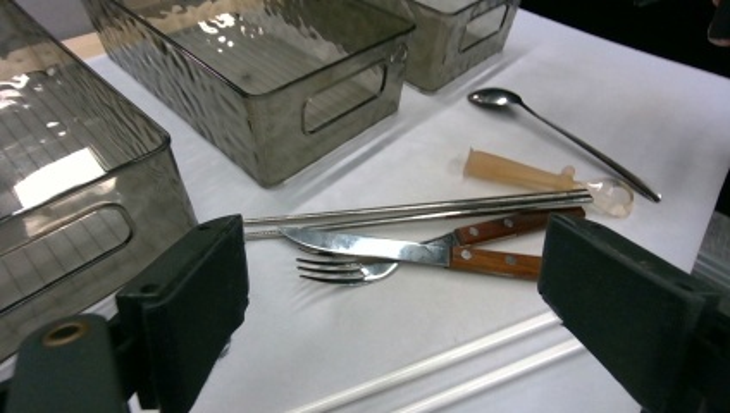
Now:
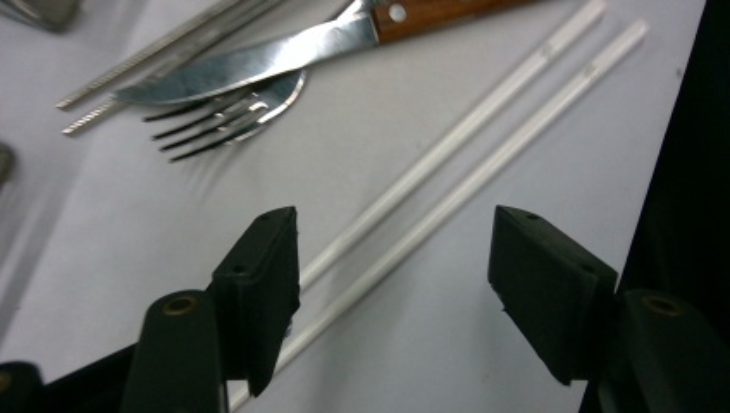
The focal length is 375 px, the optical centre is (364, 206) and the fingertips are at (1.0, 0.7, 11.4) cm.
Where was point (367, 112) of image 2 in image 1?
[427, 304]
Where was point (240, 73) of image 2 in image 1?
[359, 247]
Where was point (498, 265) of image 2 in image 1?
out of view
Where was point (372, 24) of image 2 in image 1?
[448, 255]
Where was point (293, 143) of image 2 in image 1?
[372, 302]
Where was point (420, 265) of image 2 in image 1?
out of view
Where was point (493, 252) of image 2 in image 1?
out of view
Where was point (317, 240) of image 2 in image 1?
[361, 373]
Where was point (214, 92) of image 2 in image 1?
[339, 251]
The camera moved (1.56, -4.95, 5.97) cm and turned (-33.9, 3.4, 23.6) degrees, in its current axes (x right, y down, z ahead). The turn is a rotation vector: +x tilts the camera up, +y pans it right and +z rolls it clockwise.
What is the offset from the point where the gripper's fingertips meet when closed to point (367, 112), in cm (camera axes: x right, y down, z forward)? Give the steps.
In image 1: (427, 304)
Lens distortion: small
With the camera's turn undone = (427, 304) rotated by (33.9, -3.4, -23.6) degrees = (394, 51)
Disparity in y = 51 - 112 = -61 px
Pixels from centre = 51 - 206 = -155 px
Depth = (focal length · move down - pixels from centre · move ahead) / disparity = (375 · (-4.95) - (-155) · 5.97) / (-61) = (-1856.25 - (-925.35)) / (-61) = -930.9 / (-61) = 15.3 cm
Right of the camera = (x - centre x) · depth / focal length = (367 - 364) · 15.3 / 375 = 0.1 cm
Down from the camera = (y - centre y) · depth / focal length = (112 - 206) · 15.3 / 375 = -3.8 cm
Offset = (right, down, depth) - fingertips = (0.1, -3.8, 15.3) - (1.0, 0.7, 11.4) = (-0.9, -4.5, 3.9) cm
Between the fingers? no
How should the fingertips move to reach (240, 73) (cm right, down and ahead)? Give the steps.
In image 1: (359, 247)
Lens distortion: small
With the camera's turn undone = (359, 247) rotated by (33.9, -3.4, -23.6) degrees = (304, 20)
Disparity in x = 304 - 240 = 64 px
Pixels from centre = 304 - 364 = -60 px
Depth = (focal length · move right - pixels from centre · move ahead) / disparity = (375 · 1.56 - (-60) · 5.97) / 64 = (585 - (-358.2)) / 64 = 943.2 / 64 = 14.7 cm
Right of the camera = (x - centre x) · depth / focal length = (240 - 364) · 14.7 / 375 = -4.9 cm
Down from the camera = (y - centre y) · depth / focal length = (73 - 206) · 14.7 / 375 = -5.2 cm
Offset = (right, down, depth) - fingertips = (-4.9, -5.2, 14.7) - (1.0, 0.7, 11.4) = (-5.9, -5.9, 3.3) cm
Between the fingers? no
